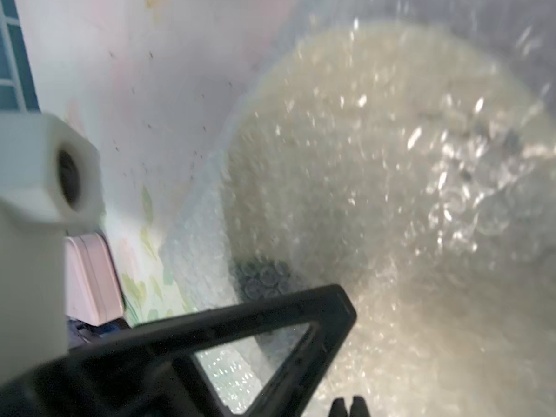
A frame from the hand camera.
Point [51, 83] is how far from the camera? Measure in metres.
0.382 metres.
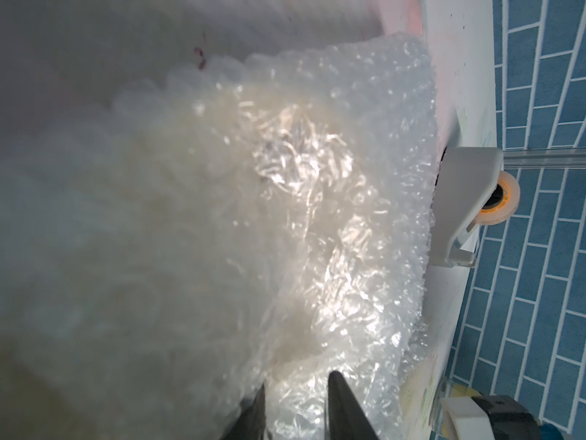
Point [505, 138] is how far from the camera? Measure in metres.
0.566 metres.
